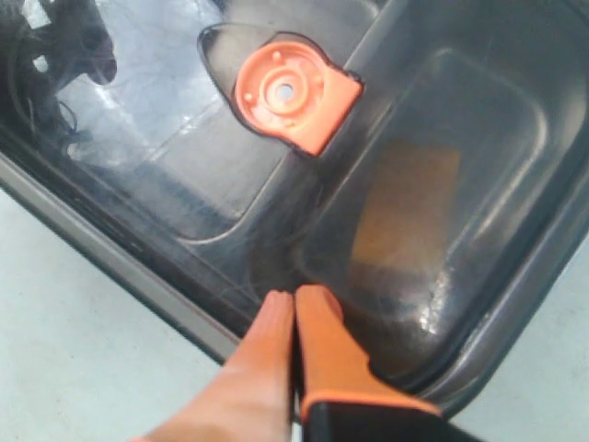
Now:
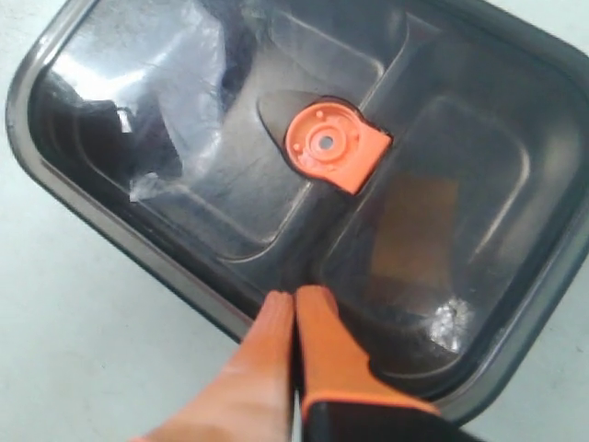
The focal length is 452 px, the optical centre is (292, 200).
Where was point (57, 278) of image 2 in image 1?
[16, 257]
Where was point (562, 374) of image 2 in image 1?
[587, 362]
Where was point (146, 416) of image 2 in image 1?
[120, 408]
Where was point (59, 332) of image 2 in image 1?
[21, 317]
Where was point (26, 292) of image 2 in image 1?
out of view
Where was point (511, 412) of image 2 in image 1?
[527, 404]
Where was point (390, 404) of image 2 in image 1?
on the gripper
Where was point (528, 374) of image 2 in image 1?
[548, 362]
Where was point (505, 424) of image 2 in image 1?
[520, 418]
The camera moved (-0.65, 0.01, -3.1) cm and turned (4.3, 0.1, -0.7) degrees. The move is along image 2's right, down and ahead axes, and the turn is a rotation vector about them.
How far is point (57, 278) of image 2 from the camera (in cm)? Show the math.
Match in image 1: (16, 257)
Lens distortion: small
Without the rotation = (16, 257) rotated by (-4.3, -0.1, 0.7) degrees = (11, 288)
Disparity in x = 11 - 57 = -46 px
Pixels from centre = 11 - 292 = -281 px
Depth = (focal length * move right - pixels from centre * move ahead) / disparity = (452 * (-0.65) - (-281) * (-3.1)) / (-46) = (-293.8 - 871.1) / (-46) = -1164.9 / (-46) = 25.3 cm
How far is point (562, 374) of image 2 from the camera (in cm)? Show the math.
Match in image 1: (587, 362)
Lens distortion: small
Without the rotation = (587, 362) rotated by (-4.3, -0.1, 0.7) degrees = (593, 405)
Disparity in x = 593 - 562 = 31 px
Pixels from centre = 593 - 292 = 301 px
Depth = (focal length * move right - pixels from centre * move ahead) / disparity = (452 * (-0.65) - 301 * (-3.1)) / 31 = (-293.8 - (-933.1)) / 31 = 639.3 / 31 = 20.6 cm
